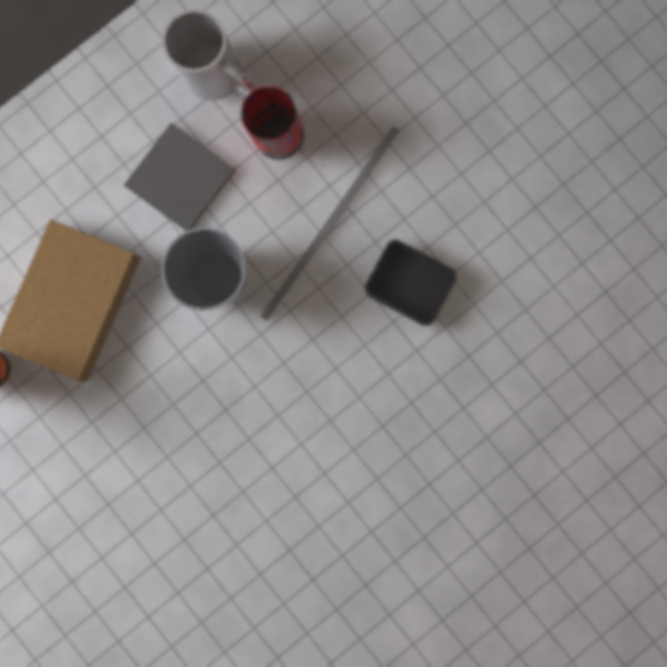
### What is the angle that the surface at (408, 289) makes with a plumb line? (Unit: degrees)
90

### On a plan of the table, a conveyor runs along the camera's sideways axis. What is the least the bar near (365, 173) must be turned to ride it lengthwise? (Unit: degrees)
55

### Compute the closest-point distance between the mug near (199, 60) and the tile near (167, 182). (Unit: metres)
0.04

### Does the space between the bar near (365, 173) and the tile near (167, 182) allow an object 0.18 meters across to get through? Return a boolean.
false

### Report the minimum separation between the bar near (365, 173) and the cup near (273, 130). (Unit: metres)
0.07

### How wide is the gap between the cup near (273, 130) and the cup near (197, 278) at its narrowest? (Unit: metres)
0.10

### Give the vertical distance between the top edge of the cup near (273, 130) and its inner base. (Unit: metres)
0.08

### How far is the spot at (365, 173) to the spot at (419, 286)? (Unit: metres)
0.14

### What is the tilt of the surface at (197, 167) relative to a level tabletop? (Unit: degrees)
0

